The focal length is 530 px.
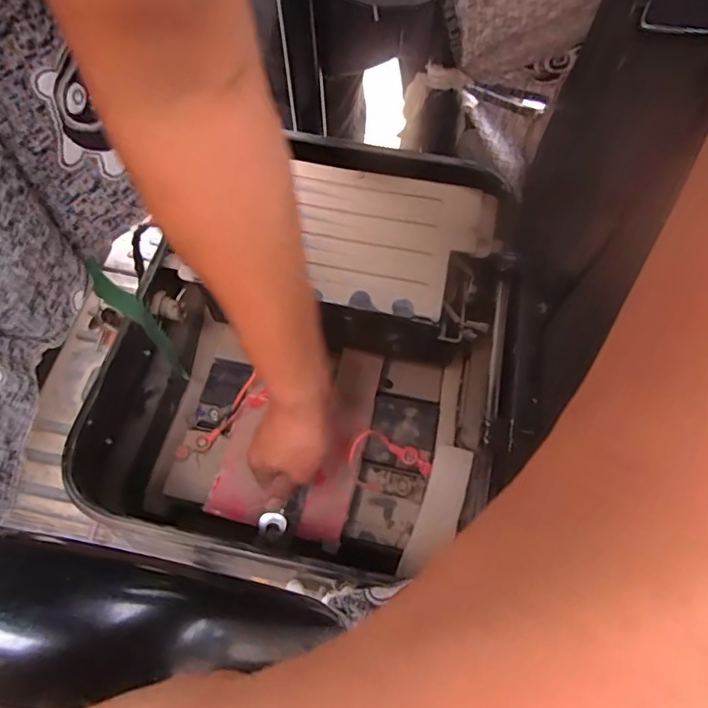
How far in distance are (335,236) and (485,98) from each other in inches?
7.85

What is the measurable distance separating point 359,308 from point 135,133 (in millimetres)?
251

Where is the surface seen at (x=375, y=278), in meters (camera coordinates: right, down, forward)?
(0.020, -0.069, 0.486)

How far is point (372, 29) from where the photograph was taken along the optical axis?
518 mm

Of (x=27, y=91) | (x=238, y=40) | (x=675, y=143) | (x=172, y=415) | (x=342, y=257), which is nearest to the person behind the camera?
(x=675, y=143)

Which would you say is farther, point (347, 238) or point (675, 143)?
point (347, 238)

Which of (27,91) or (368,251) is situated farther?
(368,251)

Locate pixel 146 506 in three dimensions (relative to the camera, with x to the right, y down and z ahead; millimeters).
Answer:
(-217, 159, 554)

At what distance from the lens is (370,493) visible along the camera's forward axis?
1.718ft

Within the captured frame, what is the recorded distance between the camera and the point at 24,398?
0.329m

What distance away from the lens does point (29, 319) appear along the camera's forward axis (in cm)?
33.3

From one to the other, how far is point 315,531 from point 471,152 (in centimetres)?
41.4

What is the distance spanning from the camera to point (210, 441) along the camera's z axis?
1.787 ft

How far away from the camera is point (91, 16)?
225 mm

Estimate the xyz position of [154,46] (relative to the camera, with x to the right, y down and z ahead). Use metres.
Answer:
(-0.089, -0.137, 0.236)

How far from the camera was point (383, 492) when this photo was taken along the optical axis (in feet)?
1.710

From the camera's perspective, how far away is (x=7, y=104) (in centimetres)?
31.2

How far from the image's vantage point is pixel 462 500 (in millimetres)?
471

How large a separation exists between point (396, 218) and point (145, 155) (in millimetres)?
291

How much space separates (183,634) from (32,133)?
32.5 centimetres

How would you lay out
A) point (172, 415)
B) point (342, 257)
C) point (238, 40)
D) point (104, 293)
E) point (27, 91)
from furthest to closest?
point (172, 415) > point (342, 257) > point (104, 293) > point (27, 91) > point (238, 40)

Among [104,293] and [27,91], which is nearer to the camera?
[27,91]

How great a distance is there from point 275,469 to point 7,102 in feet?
0.991
